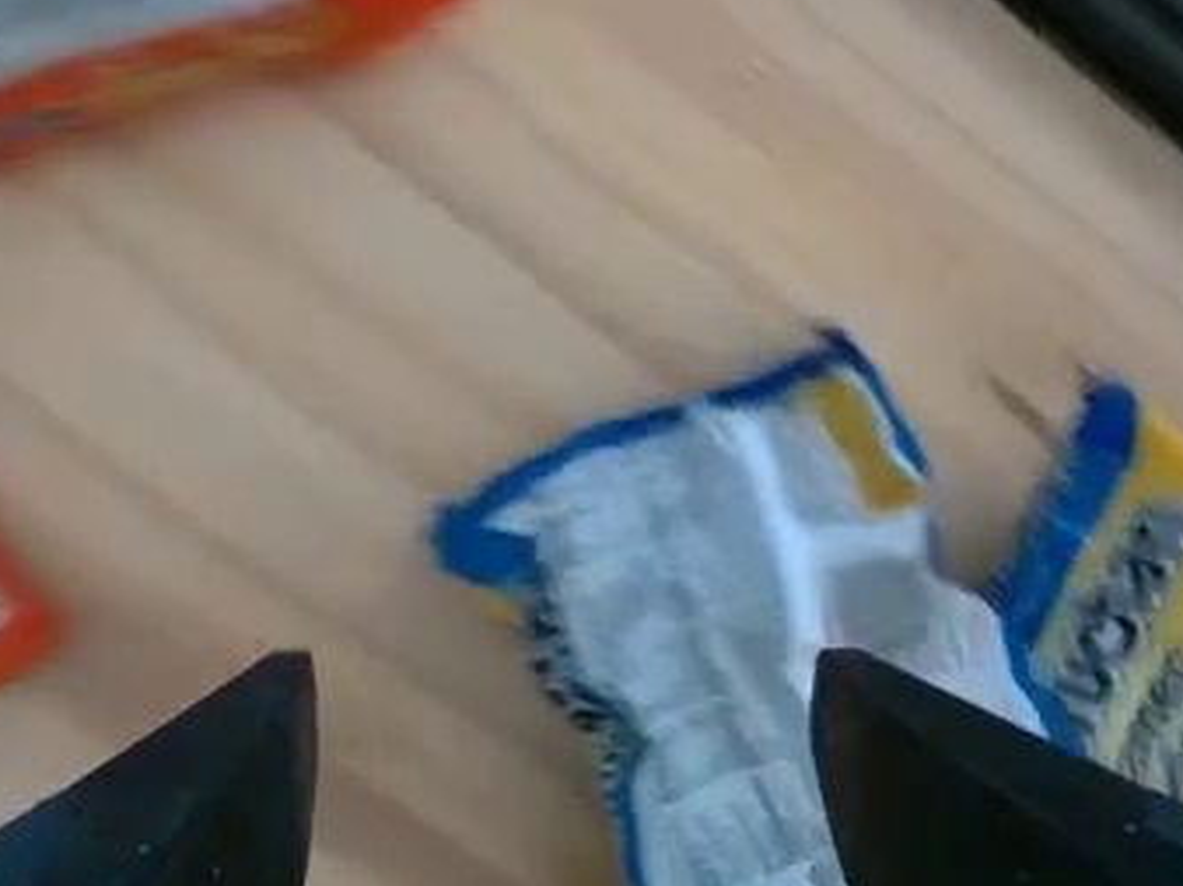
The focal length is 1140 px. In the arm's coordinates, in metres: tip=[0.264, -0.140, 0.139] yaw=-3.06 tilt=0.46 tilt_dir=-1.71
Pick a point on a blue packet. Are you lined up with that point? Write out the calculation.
Blue packet: at (708, 719)
Going straight down, the gripper lands at: (444, 638)
Error right in the image ≈ 0.049 m
Error up in the image ≈ -0.015 m
Image right, in the arm's axes = (cos(yaw), sin(yaw)) = (cos(-3.06), sin(-3.06)) = (-0.997, -0.082)
Image up, in the arm's axes = (-sin(yaw), cos(yaw)) = (0.082, -0.997)
Move = error right · image right + error up · image up = 0.049 · (-0.997, -0.082) + (-0.015) · (0.082, -0.997) = (-0.050, 0.011) m
Goal = tip + move = (0.264, -0.140) + (-0.050, 0.011) = (0.214, -0.129) m
Distance to move = √((-0.050)² + 0.011²) = 0.051 m
Lined up (within 0.02 m)? 0.051 ≥ 0.02, so no
